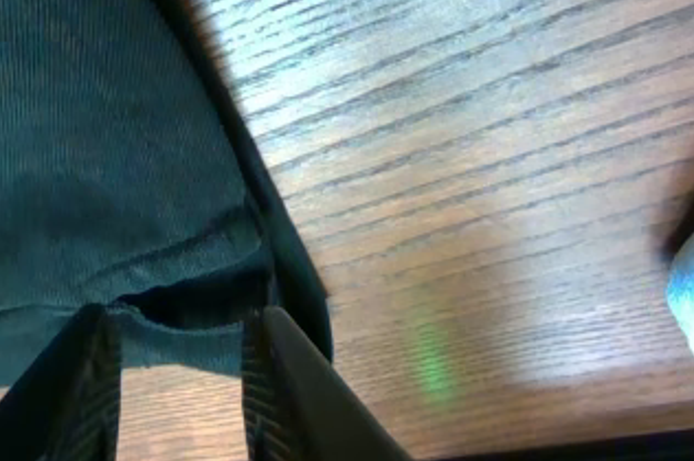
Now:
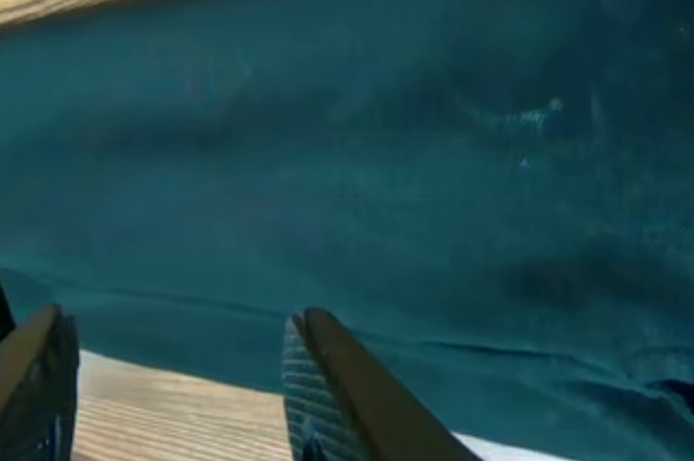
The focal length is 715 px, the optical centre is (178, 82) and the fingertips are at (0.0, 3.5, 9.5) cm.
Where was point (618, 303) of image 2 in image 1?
[53, 239]
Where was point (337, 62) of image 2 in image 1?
out of view
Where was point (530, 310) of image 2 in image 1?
out of view
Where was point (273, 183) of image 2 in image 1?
out of view
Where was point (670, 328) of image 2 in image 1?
[104, 248]
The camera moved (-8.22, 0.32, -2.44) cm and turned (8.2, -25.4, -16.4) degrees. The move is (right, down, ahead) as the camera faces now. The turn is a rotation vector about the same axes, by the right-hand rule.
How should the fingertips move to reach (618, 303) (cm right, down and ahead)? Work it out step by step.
Match in image 1: (53, 239)
Lens distortion: small
With the camera's turn undone = (53, 239) rotated by (-8.2, 25.4, 16.4) degrees = (316, 355)
Parallax in x = 316 - 618 = -302 px
Pixels from centre = 316 - 178 = 138 px
Depth = (focal length · move right - pixels from centre · move ahead) / parallax = (715 · (-8.22) - 138 · (-2.44)) / (-302) = (-5877.3 - (-336.72)) / (-302) = -5540.58 / (-302) = 18.3 cm
Right of the camera = (x - centre x) · depth / focal length = (618 - 178) · 18.3 / 715 = 11.3 cm
Down from the camera = (y - centre y) · depth / focal length = (303 - 82) · 18.3 / 715 = 5.7 cm
From the fingertips = (right, down, depth) - fingertips = (11.3, 5.7, 18.3) - (0.0, 3.5, 9.5) = (11.3, 2.2, 8.8) cm
If I closed now, would that point be between the fingertips? no
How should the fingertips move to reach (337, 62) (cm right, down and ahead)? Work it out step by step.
Match in image 1: out of view, so can't triangulate
Estimated depth ≈ 20.4 cm
Right of the camera = (x - centre x) · depth / focal length = (337 - 178) · 20.4 / 715 = 4.5 cm
Down from the camera = (y - centre y) · depth / focal length = (62 - 82) · 20.4 / 715 = -0.6 cm
From the fingertips = (right, down, depth) - fingertips = (4.5, -0.6, 20.4) - (0.0, 3.5, 9.5) = (4.5, -4.1, 10.9) cm
If I closed now, would that point be between the fingertips? no
